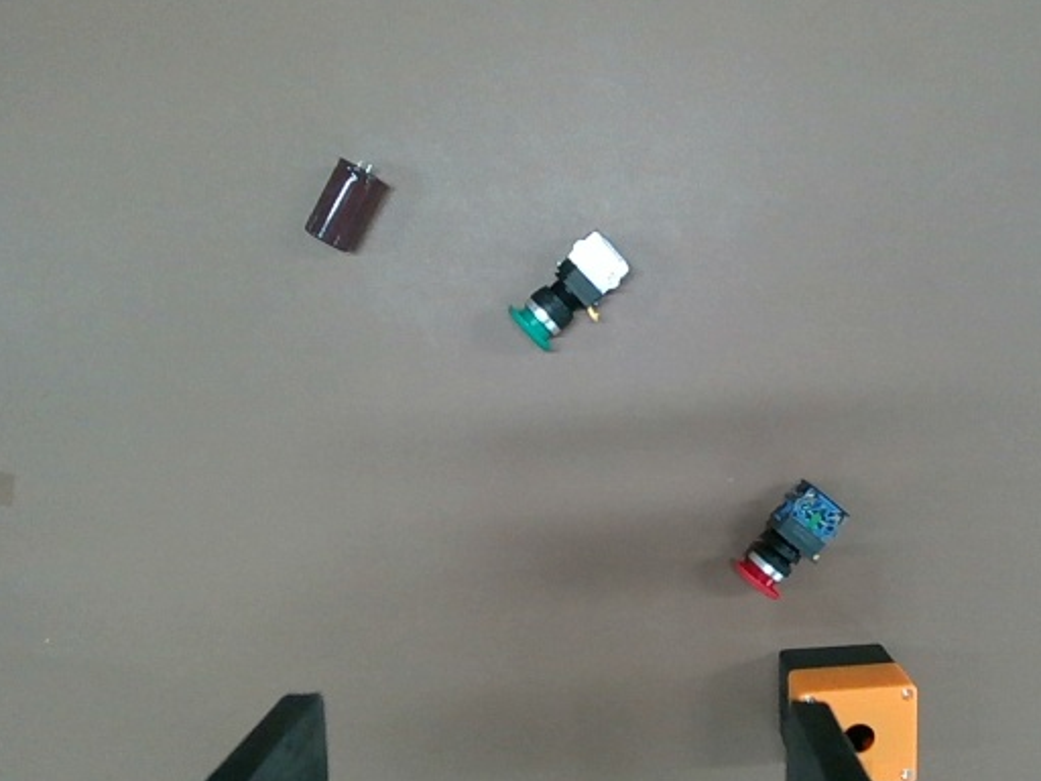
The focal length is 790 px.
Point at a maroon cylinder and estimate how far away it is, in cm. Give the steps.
Pixel: (346, 208)
Edges: (328, 242), (368, 165)
Apparent span = sqrt((368 - 328)^2 + (242 - 165)^2) = 87 px
Actual span: about 5.4 cm
Distance = focal length * actual span / apparent span = 790 * 5.4 / 87 = 49.0 cm
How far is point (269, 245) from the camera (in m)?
0.51
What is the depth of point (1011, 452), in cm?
54.3
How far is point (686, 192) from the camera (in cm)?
51.0
